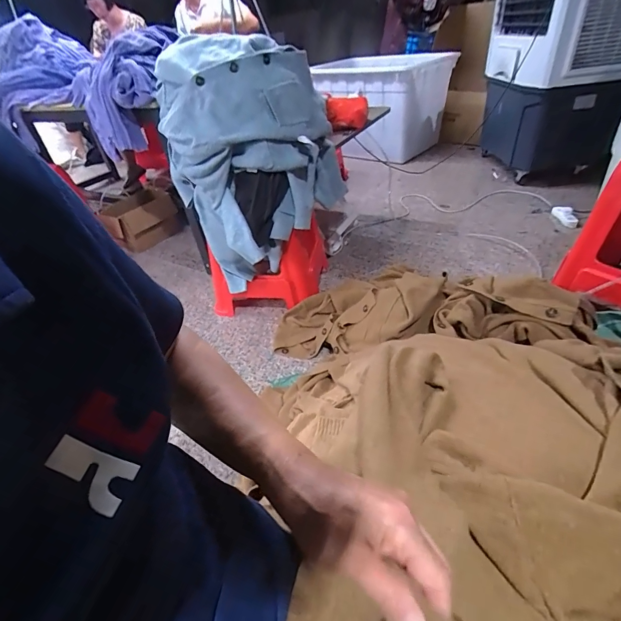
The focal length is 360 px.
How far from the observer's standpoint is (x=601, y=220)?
1020 millimetres

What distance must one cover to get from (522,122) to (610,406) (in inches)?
66.75

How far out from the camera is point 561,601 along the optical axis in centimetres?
33.5

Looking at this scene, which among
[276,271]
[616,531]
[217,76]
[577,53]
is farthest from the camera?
[577,53]

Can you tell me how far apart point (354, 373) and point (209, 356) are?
0.371m

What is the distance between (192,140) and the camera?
3.062 ft

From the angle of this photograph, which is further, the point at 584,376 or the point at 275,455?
the point at 584,376

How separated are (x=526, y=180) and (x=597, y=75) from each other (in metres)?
0.473

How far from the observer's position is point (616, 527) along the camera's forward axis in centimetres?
33.6

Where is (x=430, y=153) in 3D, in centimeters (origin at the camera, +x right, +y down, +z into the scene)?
(72.7, -94.8, 220.0)

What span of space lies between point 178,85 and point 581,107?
1.570m

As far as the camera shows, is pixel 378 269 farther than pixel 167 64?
Yes

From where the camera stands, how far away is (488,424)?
1.517 ft

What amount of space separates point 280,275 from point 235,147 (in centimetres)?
42.9

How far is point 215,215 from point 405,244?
2.872ft

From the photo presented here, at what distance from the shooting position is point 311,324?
48.69 inches

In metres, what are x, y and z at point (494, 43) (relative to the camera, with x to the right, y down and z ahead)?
(0.810, -1.174, 1.604)

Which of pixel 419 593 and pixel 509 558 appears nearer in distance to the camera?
pixel 419 593

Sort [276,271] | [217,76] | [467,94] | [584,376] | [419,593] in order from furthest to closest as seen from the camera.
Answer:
[467,94]
[276,271]
[217,76]
[584,376]
[419,593]

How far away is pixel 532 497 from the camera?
359 millimetres

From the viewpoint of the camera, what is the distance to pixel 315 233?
4.750ft

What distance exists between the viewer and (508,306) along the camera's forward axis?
878 mm

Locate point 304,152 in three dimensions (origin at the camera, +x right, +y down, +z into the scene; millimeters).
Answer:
(-17, -461, 1062)
